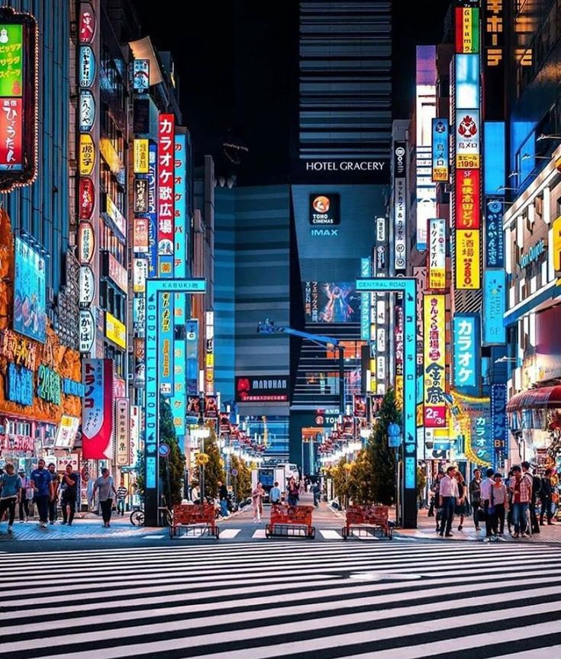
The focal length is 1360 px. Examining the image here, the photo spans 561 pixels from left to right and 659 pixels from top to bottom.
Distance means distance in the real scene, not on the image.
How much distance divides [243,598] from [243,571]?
402 centimetres

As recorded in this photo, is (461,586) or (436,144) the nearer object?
(461,586)

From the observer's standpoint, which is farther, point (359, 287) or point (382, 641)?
point (359, 287)

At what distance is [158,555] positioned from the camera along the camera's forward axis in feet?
76.3

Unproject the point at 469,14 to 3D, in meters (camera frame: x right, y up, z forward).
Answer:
(8.02, 13.33, 57.50)

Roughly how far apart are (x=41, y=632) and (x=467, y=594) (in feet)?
18.7

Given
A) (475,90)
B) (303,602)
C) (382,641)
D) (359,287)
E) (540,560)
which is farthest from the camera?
(475,90)

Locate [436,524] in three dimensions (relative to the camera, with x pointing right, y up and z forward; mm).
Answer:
(4174, -5202, 36219)

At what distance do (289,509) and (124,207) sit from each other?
145 ft

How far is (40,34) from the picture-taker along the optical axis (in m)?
51.6

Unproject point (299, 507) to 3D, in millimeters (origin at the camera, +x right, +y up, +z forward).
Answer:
(449, -4190, 31922)

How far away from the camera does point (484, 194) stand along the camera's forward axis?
181ft

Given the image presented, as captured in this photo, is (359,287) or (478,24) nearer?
(359,287)

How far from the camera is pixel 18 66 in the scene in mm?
24766

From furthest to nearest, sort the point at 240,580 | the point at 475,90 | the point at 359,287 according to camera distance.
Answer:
1. the point at 475,90
2. the point at 359,287
3. the point at 240,580

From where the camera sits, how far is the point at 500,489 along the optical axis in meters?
30.6

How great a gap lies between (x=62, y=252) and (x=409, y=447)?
22424 mm

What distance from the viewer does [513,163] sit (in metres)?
55.2

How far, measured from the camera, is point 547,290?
4644 centimetres

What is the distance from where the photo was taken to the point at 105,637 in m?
12.0

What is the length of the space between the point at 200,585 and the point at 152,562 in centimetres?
445

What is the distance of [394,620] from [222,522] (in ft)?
106

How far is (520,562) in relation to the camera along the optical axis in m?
21.8
